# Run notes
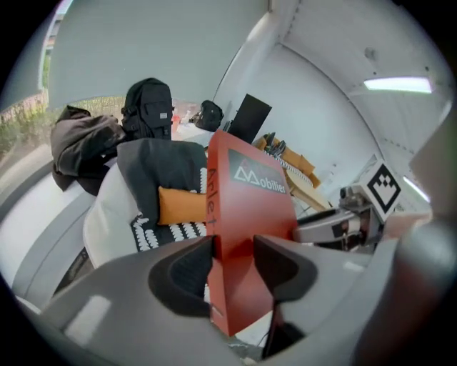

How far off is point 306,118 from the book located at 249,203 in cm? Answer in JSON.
{"result_cm": 295.8}
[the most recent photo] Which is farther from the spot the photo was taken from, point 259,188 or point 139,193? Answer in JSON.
{"result": "point 139,193"}
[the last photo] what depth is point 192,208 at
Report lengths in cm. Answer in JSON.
{"result_cm": 50.0}
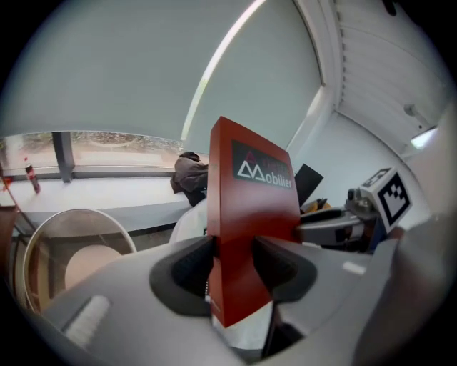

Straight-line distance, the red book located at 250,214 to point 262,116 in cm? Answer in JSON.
{"result_cm": 116.2}
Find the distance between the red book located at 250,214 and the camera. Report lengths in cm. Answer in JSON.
{"result_cm": 10.9}
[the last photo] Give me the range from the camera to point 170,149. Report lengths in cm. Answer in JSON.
{"result_cm": 81.9}
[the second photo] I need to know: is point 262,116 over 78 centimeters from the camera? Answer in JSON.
{"result": true}
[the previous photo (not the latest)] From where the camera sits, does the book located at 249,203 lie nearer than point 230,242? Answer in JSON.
{"result": false}
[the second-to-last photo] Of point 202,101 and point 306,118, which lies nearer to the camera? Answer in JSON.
{"result": "point 202,101"}
